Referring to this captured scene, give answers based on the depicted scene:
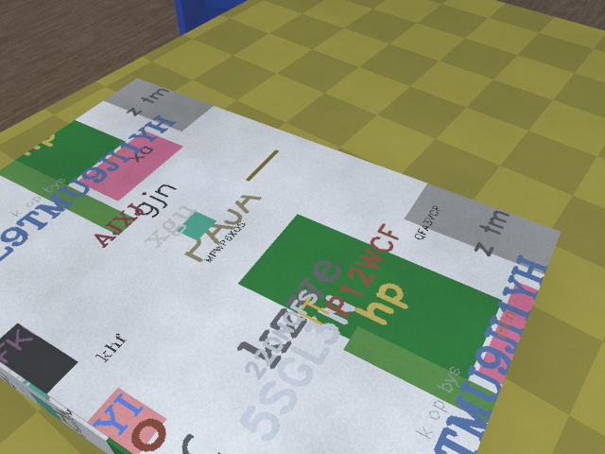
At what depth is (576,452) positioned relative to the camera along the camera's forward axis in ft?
0.537

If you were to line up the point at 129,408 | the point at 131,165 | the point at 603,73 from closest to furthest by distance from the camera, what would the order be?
the point at 129,408, the point at 131,165, the point at 603,73

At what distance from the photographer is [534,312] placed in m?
0.198

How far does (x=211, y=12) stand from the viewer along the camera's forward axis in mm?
1540

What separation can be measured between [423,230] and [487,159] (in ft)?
0.248

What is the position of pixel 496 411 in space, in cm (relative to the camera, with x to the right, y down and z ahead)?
(6.1, 5.8, 17.2)

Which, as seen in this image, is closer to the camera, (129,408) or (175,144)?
(129,408)

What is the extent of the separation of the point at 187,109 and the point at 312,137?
0.199 ft

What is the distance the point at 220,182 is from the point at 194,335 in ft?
0.235

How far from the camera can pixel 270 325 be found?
0.175 meters

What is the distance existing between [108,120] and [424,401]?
0.603 feet

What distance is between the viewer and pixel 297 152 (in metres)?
0.235

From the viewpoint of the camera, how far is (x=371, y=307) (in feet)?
0.589

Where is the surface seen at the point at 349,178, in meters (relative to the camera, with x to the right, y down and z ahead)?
(0.019, -0.020, 0.223)

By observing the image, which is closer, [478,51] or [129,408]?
[129,408]

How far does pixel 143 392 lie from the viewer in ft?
0.524

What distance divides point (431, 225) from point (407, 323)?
1.78 inches

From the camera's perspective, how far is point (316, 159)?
0.232 meters

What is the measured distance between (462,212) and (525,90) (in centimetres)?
12.5

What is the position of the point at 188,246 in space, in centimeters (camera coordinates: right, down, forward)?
(-4.1, 0.7, 19.9)

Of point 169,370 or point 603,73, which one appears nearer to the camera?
point 169,370

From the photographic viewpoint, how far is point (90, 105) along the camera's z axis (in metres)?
0.290

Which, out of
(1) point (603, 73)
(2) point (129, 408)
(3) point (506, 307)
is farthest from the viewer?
(1) point (603, 73)
